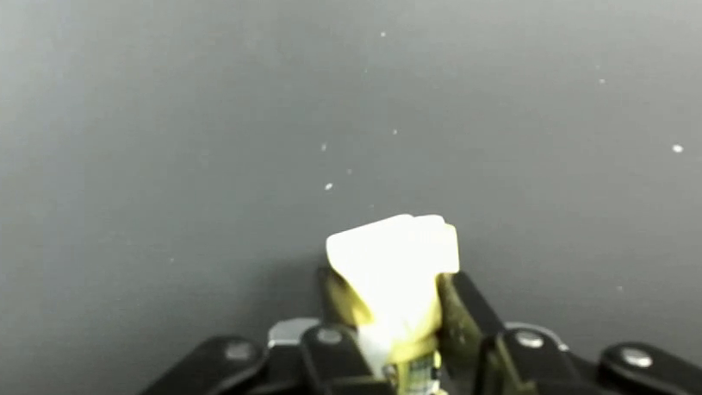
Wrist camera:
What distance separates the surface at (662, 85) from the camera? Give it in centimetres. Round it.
23 cm
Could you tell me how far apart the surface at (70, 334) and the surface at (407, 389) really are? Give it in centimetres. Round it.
11 cm
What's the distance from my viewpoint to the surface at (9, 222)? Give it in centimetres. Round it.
19 cm
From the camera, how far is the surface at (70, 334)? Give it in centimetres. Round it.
20 cm
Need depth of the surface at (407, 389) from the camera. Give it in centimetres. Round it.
17 cm
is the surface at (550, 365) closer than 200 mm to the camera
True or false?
true
